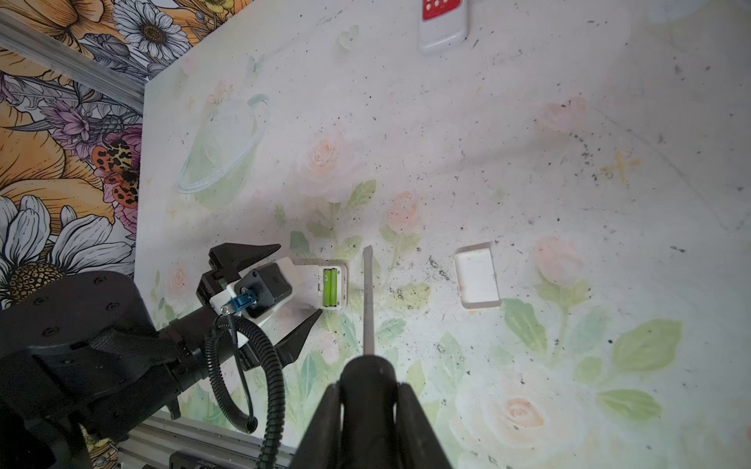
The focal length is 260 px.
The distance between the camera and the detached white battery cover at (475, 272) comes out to 0.272 m.
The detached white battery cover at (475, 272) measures 0.037 m across.
